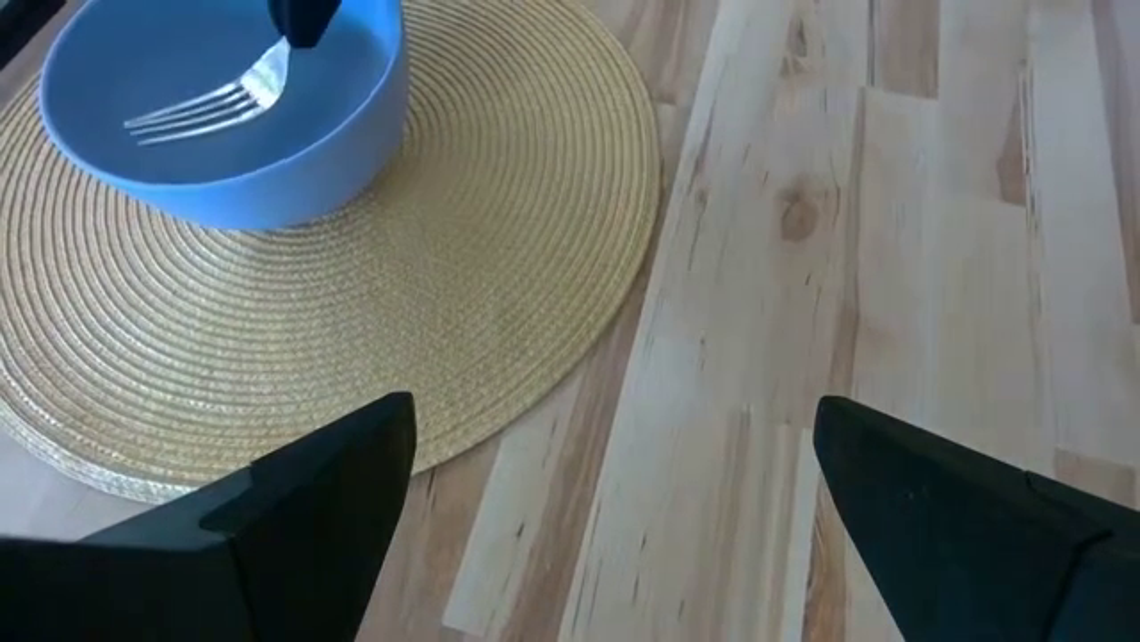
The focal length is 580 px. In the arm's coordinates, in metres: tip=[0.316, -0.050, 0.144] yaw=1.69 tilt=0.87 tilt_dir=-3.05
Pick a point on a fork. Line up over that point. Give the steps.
Fork: at (203, 109)
Where the gripper would land: (592, 549)
Error right in the picture: about -0.196 m
Error up in the picture: about 0.203 m
Picture right, in the arm's axes = (cos(yaw), sin(yaw)) = (cos(1.69), sin(1.69)) = (-0.119, 0.993)
Picture up, in the arm's axes = (-sin(yaw), cos(yaw)) = (-0.993, -0.119)
Move = error right * picture right + error up * picture up = -0.196 * (-0.119, 0.993) + 0.203 * (-0.993, -0.119) = (-0.178, -0.219) m
Goal = tip + move = (0.316, -0.050) + (-0.178, -0.219) = (0.138, -0.269) m
Distance to move = sqrt((-0.178)^2 + (-0.219)^2) = 0.282 m
Lined up before the move (within 0.02 m)? 0.282 >= 0.02, so no
